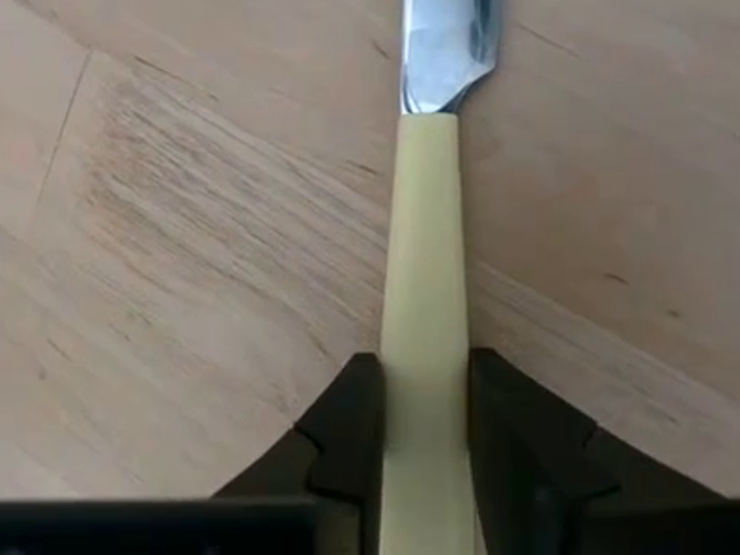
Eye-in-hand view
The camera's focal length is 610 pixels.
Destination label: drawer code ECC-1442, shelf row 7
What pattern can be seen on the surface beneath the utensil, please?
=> Wood grain with small dark flecks
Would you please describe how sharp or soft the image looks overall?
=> The image looks somewhat soft, with slightly blurred fine detail.
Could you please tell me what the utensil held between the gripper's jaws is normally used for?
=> It is normally used for cutting or spreading food.
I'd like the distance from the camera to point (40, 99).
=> Looks like 0.116 m.
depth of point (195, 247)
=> It's about 0.113 m away.
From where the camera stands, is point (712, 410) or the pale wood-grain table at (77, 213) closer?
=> The closer one is point (712, 410).
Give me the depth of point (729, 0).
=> Approximately 0.084 m.
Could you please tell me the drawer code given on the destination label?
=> ECC-1442
